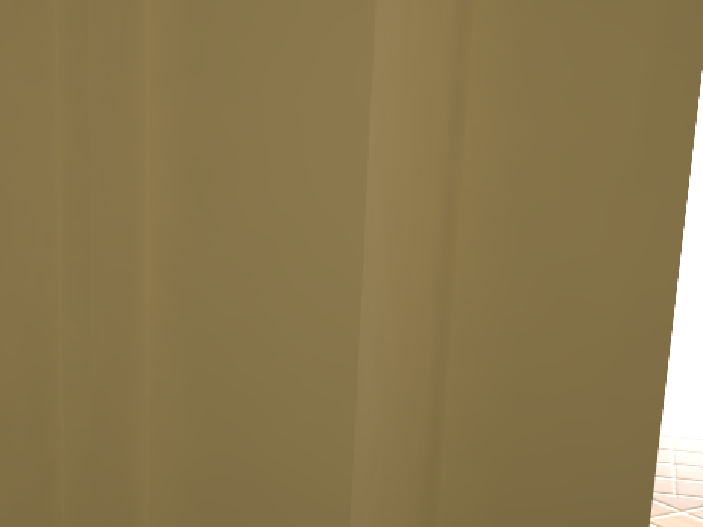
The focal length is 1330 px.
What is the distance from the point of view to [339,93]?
1770 millimetres

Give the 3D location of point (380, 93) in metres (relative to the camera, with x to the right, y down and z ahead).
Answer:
(0.04, -0.22, 1.82)

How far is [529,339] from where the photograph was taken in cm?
277

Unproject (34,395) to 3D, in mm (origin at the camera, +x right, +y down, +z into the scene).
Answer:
(-384, 160, 1605)

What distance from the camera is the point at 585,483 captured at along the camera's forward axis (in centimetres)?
279

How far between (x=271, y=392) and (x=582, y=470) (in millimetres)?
1142

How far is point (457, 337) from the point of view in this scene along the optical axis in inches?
110

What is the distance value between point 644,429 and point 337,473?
1.10 m

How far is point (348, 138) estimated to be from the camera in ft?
5.82

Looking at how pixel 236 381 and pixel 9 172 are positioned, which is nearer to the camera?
pixel 9 172

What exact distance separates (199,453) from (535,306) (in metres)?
1.07

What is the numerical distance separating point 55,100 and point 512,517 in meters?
1.58

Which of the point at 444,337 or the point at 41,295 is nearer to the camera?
the point at 41,295

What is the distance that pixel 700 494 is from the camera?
23.9ft

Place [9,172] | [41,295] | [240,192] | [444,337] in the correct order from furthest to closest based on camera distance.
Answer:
[444,337] > [240,192] > [41,295] > [9,172]

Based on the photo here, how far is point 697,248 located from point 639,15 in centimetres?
1548

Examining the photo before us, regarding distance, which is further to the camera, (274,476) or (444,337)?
(444,337)

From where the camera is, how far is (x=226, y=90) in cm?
180

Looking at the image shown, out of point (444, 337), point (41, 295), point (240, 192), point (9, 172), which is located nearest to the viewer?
point (9, 172)

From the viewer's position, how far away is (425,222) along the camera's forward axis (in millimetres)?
2313

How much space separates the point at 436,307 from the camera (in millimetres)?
2538

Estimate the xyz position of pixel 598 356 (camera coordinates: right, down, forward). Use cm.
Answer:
(51, 19, 274)

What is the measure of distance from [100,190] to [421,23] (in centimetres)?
65
